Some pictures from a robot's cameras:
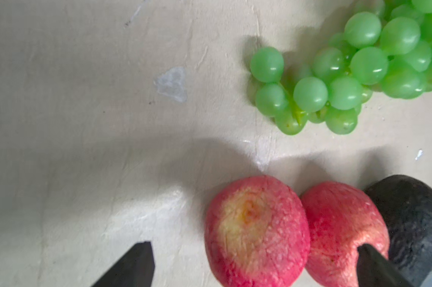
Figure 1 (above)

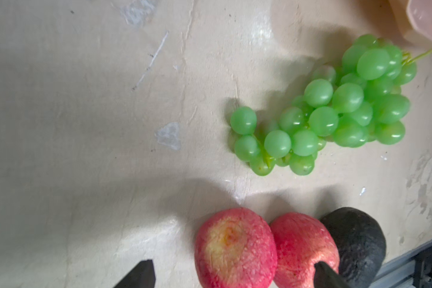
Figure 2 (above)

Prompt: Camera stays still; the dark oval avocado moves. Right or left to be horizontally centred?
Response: left

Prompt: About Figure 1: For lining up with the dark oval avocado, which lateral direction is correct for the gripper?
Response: right

